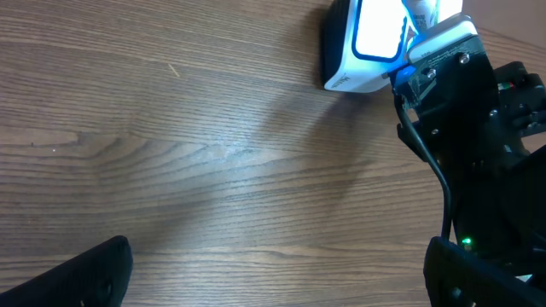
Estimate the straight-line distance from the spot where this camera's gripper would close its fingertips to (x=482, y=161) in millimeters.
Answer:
189

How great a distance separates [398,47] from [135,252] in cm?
38.8

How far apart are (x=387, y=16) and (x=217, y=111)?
231 millimetres

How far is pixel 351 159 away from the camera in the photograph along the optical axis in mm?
396

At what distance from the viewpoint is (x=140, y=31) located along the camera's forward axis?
0.310 meters

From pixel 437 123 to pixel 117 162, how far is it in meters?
0.312

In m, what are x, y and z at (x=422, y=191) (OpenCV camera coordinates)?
(0.236, 0.058, 0.438)

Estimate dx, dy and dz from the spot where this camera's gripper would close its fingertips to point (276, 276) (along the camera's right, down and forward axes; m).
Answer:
(0.004, 0.121, 0.254)

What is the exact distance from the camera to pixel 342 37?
32.6 cm

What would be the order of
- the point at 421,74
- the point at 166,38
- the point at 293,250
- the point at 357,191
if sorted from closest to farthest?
the point at 421,74
the point at 166,38
the point at 293,250
the point at 357,191

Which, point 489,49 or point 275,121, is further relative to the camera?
point 489,49

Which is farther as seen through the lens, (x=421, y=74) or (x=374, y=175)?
(x=374, y=175)

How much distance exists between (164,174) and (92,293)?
0.804 ft

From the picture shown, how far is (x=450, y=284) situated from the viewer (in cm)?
7.7

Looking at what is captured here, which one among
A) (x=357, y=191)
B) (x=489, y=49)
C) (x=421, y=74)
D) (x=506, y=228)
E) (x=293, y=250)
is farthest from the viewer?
(x=489, y=49)

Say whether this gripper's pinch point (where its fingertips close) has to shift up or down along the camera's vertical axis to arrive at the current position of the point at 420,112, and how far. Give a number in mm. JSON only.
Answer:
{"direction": "up", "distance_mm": 67}

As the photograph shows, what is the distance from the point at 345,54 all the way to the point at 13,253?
40.0 cm

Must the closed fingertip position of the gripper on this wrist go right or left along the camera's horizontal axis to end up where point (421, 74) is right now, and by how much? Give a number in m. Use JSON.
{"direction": "right", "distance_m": 0.107}

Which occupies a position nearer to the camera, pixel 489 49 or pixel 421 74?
pixel 421 74

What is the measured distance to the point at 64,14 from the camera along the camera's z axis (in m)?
0.287

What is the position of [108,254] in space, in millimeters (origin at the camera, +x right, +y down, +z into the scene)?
(-50, 30, 83)

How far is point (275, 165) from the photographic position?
35.6cm

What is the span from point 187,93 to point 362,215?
28.7 cm

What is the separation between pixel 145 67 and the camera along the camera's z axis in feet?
1.017

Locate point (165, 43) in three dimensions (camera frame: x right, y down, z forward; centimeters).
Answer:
(-12.5, -12.9, 31.9)

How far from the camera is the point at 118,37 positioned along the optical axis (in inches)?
11.90

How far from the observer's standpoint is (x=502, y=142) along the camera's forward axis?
0.204m
